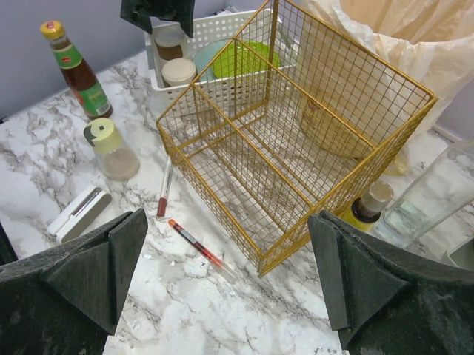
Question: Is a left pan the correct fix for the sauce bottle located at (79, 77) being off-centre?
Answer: Yes

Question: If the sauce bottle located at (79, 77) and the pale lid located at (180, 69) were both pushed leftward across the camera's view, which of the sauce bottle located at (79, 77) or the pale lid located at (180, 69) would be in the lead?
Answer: The sauce bottle

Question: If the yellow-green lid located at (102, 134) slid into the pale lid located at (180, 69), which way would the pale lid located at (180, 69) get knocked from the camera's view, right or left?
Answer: Right

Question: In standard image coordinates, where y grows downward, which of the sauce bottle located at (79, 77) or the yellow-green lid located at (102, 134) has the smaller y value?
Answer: The sauce bottle

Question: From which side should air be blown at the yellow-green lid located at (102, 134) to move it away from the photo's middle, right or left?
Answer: Right

